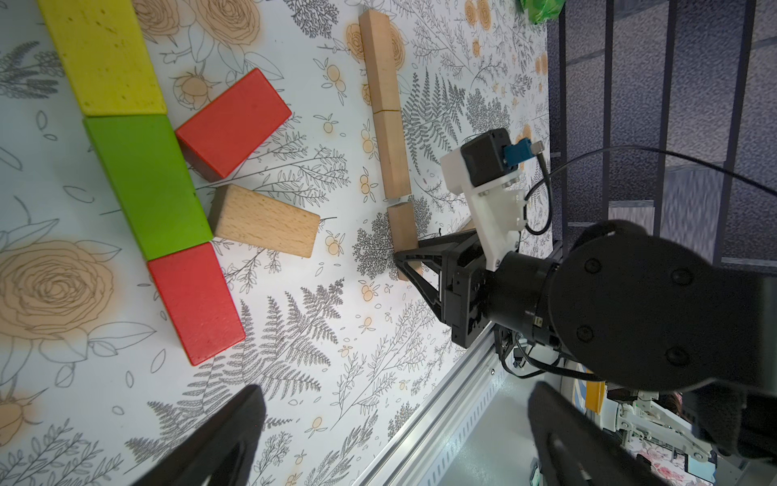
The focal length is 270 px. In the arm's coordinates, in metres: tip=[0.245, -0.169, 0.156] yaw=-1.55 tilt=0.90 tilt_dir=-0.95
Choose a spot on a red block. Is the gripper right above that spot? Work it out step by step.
Red block: at (187, 276)
Going straight down, the gripper lands at: (252, 317)
Gap right in the picture ≈ -0.040 m
Gap up in the picture ≈ 0.034 m
Picture right, in the arm's axes = (cos(yaw), sin(yaw)) = (cos(-1.55), sin(-1.55)) = (0.021, -1.000)
Picture up, in the arm's axes = (-sin(yaw), cos(yaw)) = (1.000, 0.021)
Move = gap right * picture right + gap up * picture up = -0.040 * (0.021, -1.000) + 0.034 * (1.000, 0.021) = (0.033, 0.041) m
New position = tip + move = (0.245, -0.169) + (0.033, 0.041) = (0.278, -0.128) m
Distance to move = sqrt(0.033^2 + 0.041^2) = 0.053 m
Lined up (within 0.02 m)? 0.053 >= 0.02, so no
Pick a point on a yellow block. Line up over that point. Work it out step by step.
Yellow block: at (93, 27)
Going straight down, the gripper lands at: (252, 317)
Gap right in the picture ≈ -0.072 m
Gap up in the picture ≈ 0.134 m
Picture right, in the arm's axes = (cos(yaw), sin(yaw)) = (cos(-1.55), sin(-1.55)) = (0.021, -1.000)
Picture up, in the arm's axes = (-sin(yaw), cos(yaw)) = (1.000, 0.021)
Move = gap right * picture right + gap up * picture up = -0.072 * (0.021, -1.000) + 0.134 * (1.000, 0.021) = (0.132, 0.075) m
New position = tip + move = (0.245, -0.169) + (0.132, 0.075) = (0.377, -0.094) m
Distance to move = sqrt(0.132^2 + 0.075^2) = 0.152 m
Lined up before the move (within 0.02 m)? 0.152 >= 0.02, so no
